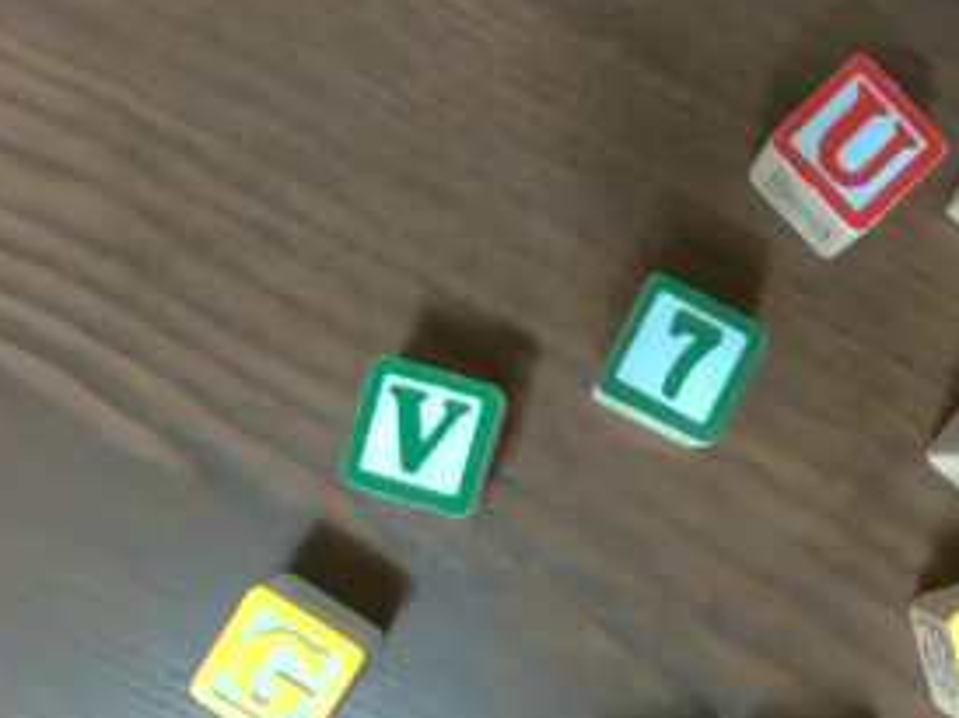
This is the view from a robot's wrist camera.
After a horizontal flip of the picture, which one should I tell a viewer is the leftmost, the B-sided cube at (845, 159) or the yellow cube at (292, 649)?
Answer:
the B-sided cube
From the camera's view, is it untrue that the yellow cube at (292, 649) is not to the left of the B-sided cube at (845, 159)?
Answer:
yes
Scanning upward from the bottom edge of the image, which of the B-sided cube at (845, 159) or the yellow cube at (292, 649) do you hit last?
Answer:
the B-sided cube
